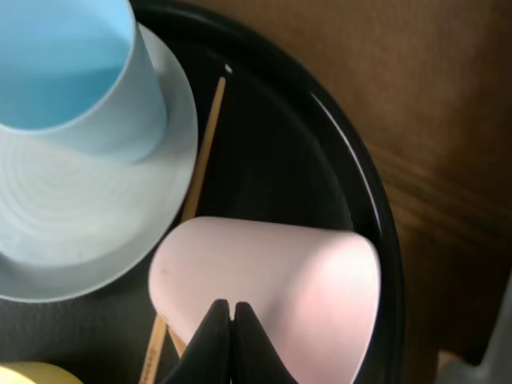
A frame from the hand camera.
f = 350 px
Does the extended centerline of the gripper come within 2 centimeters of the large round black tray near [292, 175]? no
